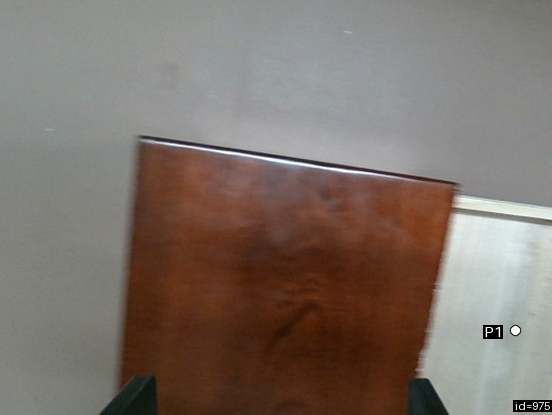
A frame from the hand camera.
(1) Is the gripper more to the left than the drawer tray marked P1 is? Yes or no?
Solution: yes
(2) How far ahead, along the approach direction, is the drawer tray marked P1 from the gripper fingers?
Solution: The fingertips would draw level with the drawer tray marked P1 after a forward move of 28.6 centimeters.
